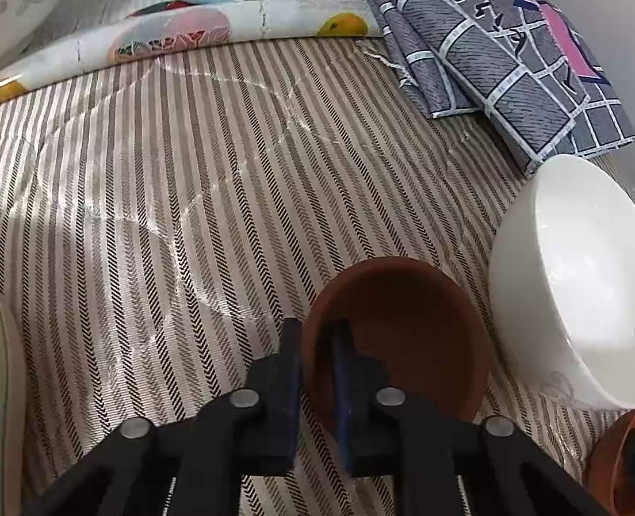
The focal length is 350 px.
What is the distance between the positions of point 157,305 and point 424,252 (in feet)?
0.401

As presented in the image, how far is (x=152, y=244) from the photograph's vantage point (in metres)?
0.141

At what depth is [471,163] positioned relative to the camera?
199 millimetres

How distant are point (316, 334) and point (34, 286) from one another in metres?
0.127

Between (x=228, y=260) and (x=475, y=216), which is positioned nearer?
(x=228, y=260)

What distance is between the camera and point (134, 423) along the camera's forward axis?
6.7cm

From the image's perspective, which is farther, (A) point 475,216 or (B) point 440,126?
(B) point 440,126

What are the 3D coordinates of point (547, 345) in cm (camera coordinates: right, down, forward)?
(7.9, 3.1, 10.0)

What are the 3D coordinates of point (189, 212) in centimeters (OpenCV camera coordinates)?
(-5.7, -2.0, 15.1)

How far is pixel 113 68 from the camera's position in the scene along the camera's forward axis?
17.9cm

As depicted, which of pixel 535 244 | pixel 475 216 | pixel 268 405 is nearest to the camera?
pixel 268 405

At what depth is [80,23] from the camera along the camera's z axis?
0.647 feet

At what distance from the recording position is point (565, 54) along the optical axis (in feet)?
0.734

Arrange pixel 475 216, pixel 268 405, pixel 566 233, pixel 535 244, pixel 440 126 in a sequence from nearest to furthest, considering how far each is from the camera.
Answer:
pixel 268 405
pixel 535 244
pixel 566 233
pixel 475 216
pixel 440 126

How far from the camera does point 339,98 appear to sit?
20.0 cm

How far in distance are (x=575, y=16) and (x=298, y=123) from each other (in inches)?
19.66

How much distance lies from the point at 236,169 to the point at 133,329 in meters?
0.089

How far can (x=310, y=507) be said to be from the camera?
11.0 cm

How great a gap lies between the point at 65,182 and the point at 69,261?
1.79 inches

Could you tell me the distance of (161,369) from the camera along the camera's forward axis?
0.122 meters

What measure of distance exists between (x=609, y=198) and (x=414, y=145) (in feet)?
0.397

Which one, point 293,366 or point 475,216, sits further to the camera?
point 475,216

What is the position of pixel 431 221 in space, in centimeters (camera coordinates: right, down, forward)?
(5.8, -1.8, 17.4)
